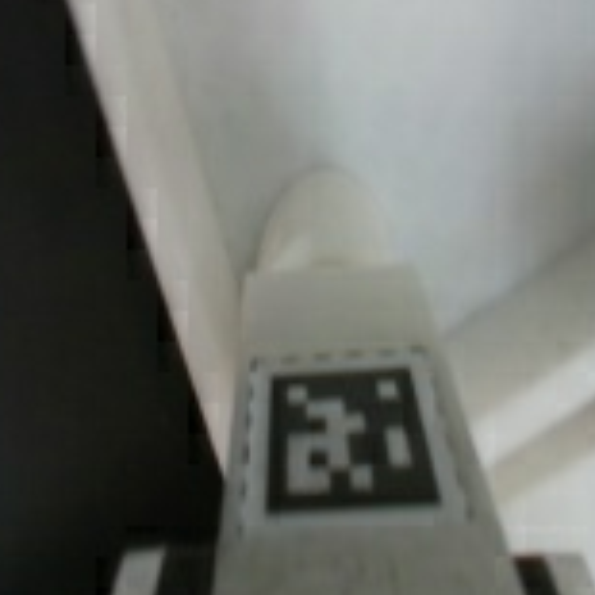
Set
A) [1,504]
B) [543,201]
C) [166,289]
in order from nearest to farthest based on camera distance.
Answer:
[166,289] → [543,201] → [1,504]

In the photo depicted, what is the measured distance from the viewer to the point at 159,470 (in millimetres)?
158

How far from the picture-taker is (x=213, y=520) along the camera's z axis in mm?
161

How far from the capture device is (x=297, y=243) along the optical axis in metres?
0.117

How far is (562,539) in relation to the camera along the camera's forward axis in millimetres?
129

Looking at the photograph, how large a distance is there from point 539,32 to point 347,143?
0.044 m

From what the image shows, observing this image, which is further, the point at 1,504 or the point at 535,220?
the point at 1,504

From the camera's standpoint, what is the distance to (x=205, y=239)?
131 millimetres

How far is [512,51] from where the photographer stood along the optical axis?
133 millimetres

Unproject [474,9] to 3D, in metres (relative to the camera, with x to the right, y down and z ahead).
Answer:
(0.039, -0.036, 0.131)

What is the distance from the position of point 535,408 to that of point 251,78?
0.073 m

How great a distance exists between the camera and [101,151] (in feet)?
0.461

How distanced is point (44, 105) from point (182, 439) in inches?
2.19

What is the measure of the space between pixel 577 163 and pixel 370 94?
49 mm

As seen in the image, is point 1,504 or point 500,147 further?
point 1,504

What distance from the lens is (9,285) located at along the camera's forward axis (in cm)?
14.8

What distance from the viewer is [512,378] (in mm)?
126

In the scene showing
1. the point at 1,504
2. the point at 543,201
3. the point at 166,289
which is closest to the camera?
the point at 166,289

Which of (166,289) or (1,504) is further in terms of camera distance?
(1,504)

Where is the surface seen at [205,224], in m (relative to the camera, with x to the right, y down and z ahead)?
(-0.020, -0.009, 0.134)

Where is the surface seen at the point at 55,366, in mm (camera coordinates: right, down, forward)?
(-60, 10, 153)

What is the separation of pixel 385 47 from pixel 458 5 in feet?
0.054
